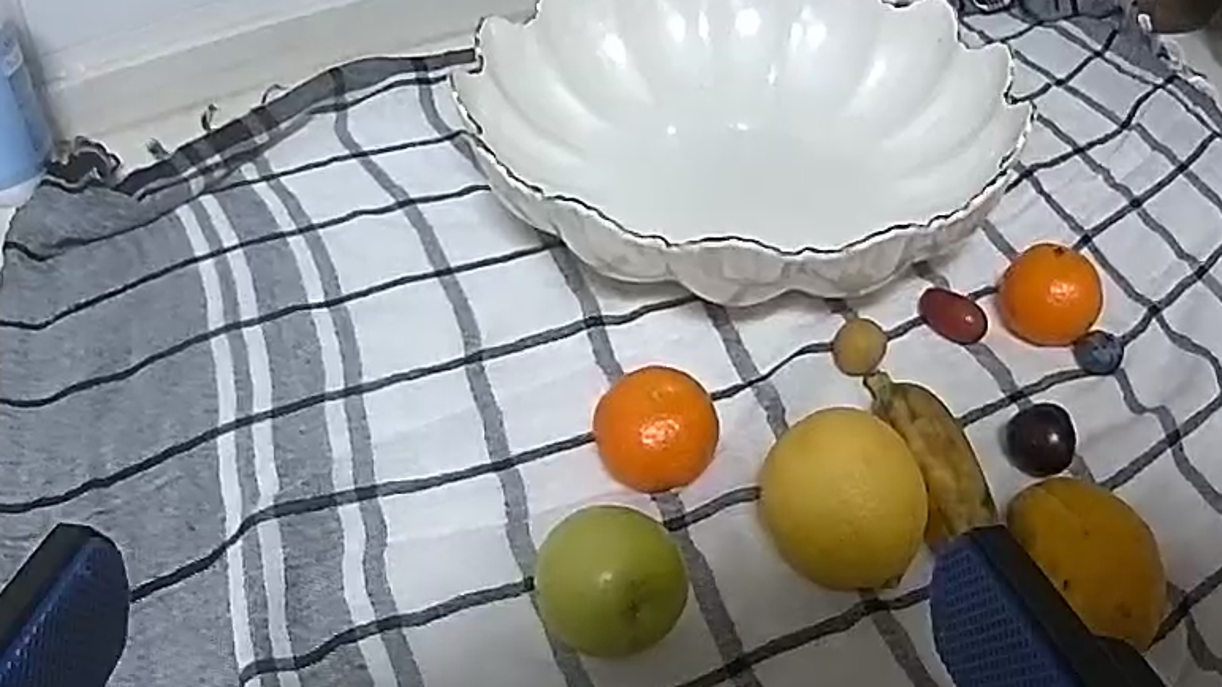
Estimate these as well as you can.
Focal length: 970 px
> Hit the lemon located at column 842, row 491 sideways toward the farthest side edge of the frame. Which way is that, left or right?
Left
> Imagine arms parked at each side of the frame. Which arm, left or right, would need to stretch more to reach the lemon?
Left
